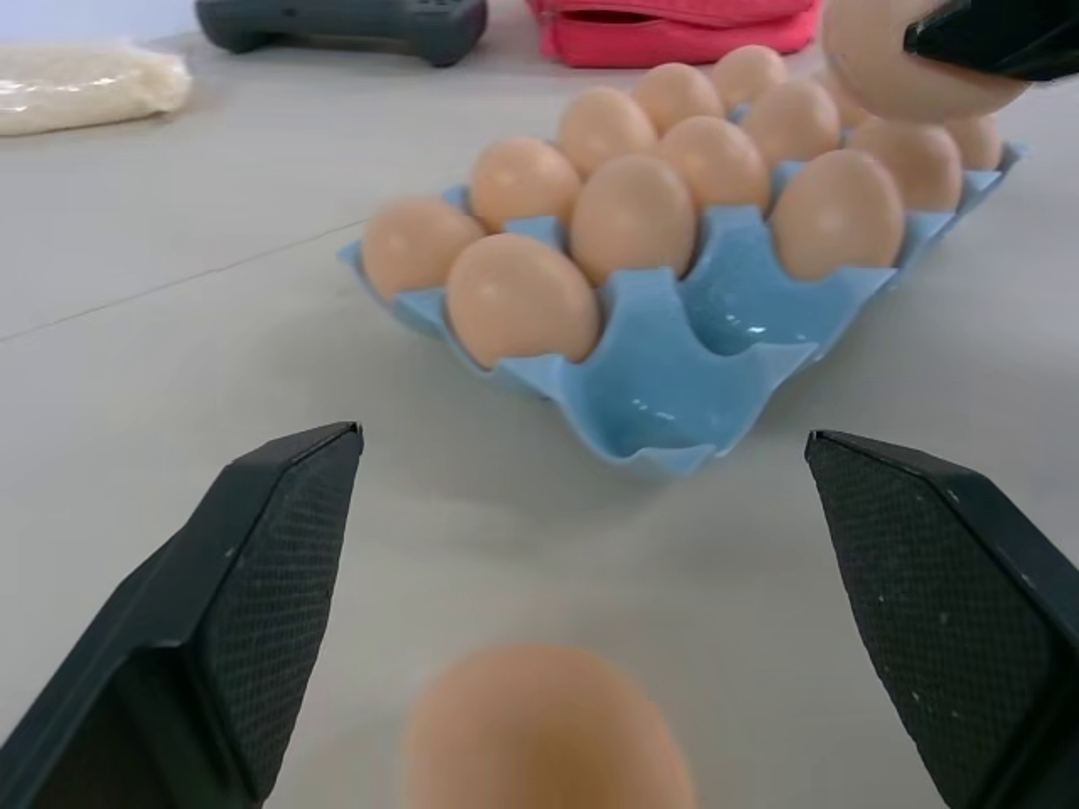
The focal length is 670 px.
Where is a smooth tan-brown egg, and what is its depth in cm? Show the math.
Pixel: (634, 218)
Edge pixels: (572, 220), (695, 220)
Span in the image = 695 - 572 = 123 px
True span: about 3.8 cm
Distance = focal length * true span / span in the image = 670 * 3.8 / 123 = 20.7 cm
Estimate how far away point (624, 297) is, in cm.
18.3
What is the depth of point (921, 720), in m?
0.073
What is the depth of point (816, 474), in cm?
10.3
